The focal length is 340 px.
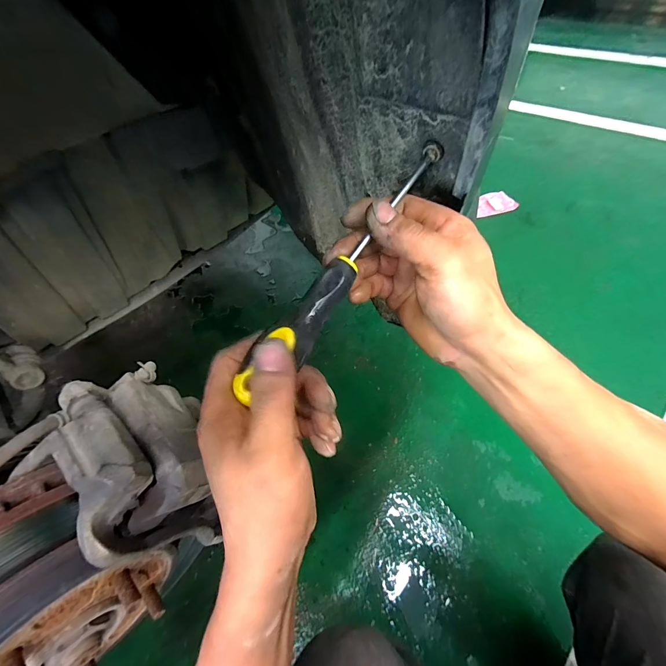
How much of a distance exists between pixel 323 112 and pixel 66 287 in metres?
0.40

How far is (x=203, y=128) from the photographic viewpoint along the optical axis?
16.69 inches

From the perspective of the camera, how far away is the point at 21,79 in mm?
296

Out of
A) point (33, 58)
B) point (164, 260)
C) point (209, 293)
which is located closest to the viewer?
point (33, 58)

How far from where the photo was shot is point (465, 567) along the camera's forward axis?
624 millimetres

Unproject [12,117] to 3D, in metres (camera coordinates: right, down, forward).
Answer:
(-0.292, -0.197, 0.307)

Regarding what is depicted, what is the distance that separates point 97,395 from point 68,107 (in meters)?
0.29

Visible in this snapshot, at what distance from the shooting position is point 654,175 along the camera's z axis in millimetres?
1298

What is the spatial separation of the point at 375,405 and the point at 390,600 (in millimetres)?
372

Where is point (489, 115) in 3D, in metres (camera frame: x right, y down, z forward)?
(0.084, -0.117, 0.181)

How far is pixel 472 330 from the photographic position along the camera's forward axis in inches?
8.21

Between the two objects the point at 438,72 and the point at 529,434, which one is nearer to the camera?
the point at 438,72

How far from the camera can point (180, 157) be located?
43.3cm

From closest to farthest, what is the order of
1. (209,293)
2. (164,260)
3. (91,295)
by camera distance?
(91,295) < (164,260) < (209,293)

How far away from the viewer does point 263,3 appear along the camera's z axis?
241 mm

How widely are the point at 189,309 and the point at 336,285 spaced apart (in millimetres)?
1004

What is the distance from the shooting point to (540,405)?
0.23m

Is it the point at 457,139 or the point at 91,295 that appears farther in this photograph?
the point at 91,295

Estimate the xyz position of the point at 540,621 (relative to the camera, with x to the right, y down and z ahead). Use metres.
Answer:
(0.352, 0.489, 0.570)

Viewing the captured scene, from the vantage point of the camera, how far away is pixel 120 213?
463 millimetres

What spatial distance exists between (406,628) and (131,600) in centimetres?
52.0

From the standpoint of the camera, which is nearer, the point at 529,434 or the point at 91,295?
the point at 529,434

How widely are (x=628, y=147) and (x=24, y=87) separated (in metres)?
1.96
